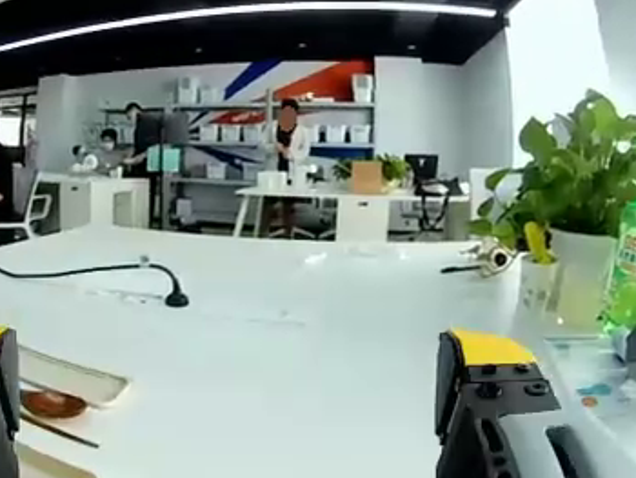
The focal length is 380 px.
Q: does the spot at pixel (458, 77) exceed 2.4 m in distance from the camera
a) No b) Yes
A: b
Q: Work out how far the spot at pixel (242, 93) is from the camera's viewpoint.
a) 9.42 m b) 17.43 m c) 5.09 m
A: c
Q: Pick the farther one: the spot at pixel (109, 120) or the spot at pixel (282, 457).
a) the spot at pixel (282, 457) b) the spot at pixel (109, 120)
A: b
Q: What is the distance between the camera and the spot at pixel (257, 388)?
a) 0.60 m b) 0.38 m c) 0.24 m d) 0.96 m
A: b
Q: What depth does the camera see the spot at pixel (331, 120) at?
a) 10.01 m b) 4.95 m
A: b
Q: Tell me how far into the scene the spot at pixel (351, 304) sits, measured from the camera.
a) 0.13 m b) 0.06 m c) 0.29 m d) 0.64 m
A: d
